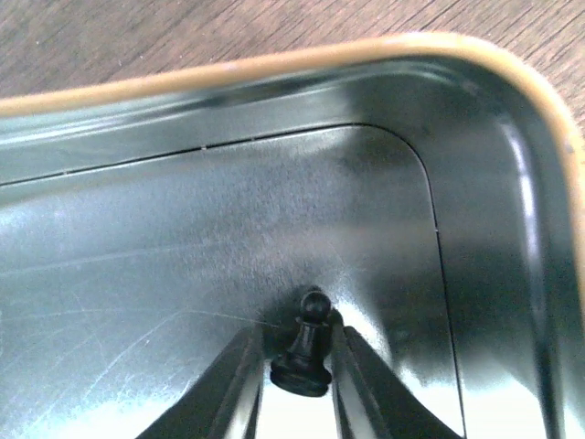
distance the spot at x=243, y=136 and the spot at x=284, y=422
Give it in cm. Use a full sentence.
=> The real-world distance between the spot at x=243, y=136 and the spot at x=284, y=422 is approximately 8.4 centimeters.
Does the spot at x=243, y=136 fall at a range of less than 16 centimeters from the camera? Write 1 for yes and 0 for no.
=> 1
Let me check the distance from the spot at x=495, y=202 to the spot at x=229, y=30. Give it in cm. Use a full sentence.
=> The actual distance between the spot at x=495, y=202 and the spot at x=229, y=30 is close to 8.8 centimeters.
How far off is the spot at x=132, y=206 from whoever took this picture in cm? Tell me briefly.
=> The scene depth at the spot at x=132, y=206 is 9.9 centimeters.
Does the spot at x=284, y=422 lie beyond 23 centimeters of the camera? Write 1 for yes and 0 for no.
=> 0
